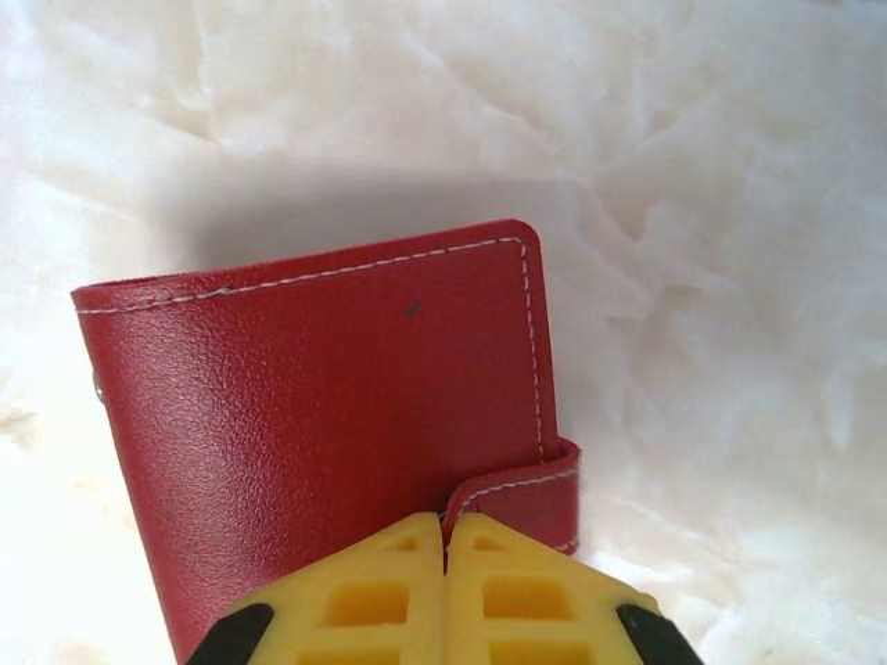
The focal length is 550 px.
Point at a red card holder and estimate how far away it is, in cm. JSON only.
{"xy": [300, 402], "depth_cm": 8.5}
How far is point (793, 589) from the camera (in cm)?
13.0
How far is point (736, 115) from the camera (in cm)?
10.6
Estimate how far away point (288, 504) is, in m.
0.089
